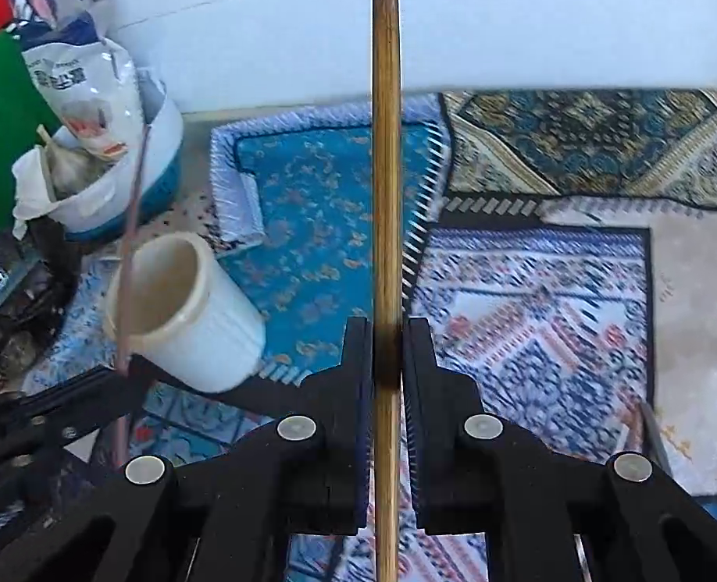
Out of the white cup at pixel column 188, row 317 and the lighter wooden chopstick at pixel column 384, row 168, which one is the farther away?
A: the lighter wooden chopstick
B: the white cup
B
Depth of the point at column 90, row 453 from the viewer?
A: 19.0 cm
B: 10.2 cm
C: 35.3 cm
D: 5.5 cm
C
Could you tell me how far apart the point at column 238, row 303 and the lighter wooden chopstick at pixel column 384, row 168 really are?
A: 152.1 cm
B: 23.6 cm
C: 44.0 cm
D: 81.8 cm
B
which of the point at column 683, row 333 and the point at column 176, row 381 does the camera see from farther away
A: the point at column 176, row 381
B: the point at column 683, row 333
A
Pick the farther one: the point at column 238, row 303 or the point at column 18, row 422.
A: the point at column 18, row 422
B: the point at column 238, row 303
B
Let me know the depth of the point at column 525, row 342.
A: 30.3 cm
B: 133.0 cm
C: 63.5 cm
A
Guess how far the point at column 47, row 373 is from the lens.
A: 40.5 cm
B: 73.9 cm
A
